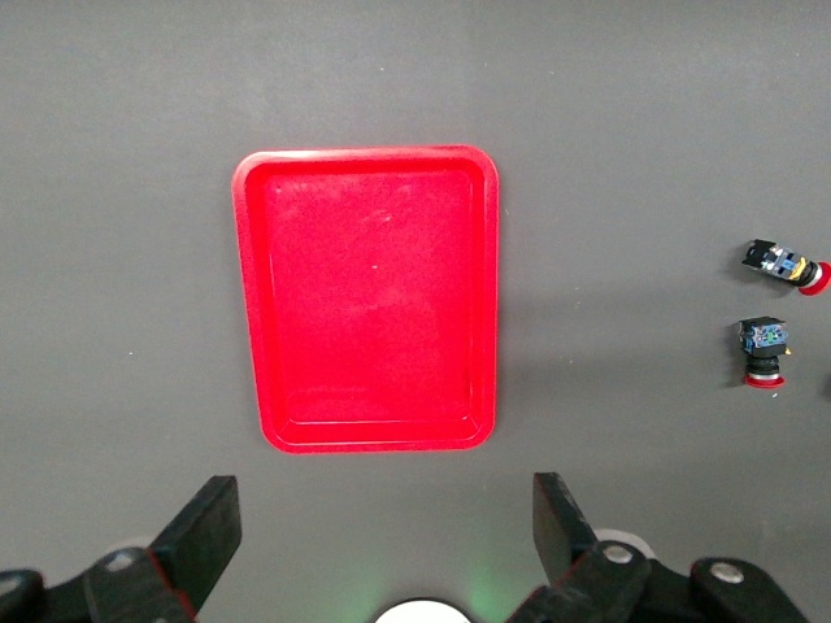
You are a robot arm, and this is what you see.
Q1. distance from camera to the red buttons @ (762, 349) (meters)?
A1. 0.550 m

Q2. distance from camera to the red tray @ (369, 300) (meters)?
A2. 0.557 m

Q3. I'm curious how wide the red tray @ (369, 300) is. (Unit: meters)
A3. 0.269 m

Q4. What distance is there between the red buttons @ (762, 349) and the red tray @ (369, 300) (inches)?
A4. 17.2 in

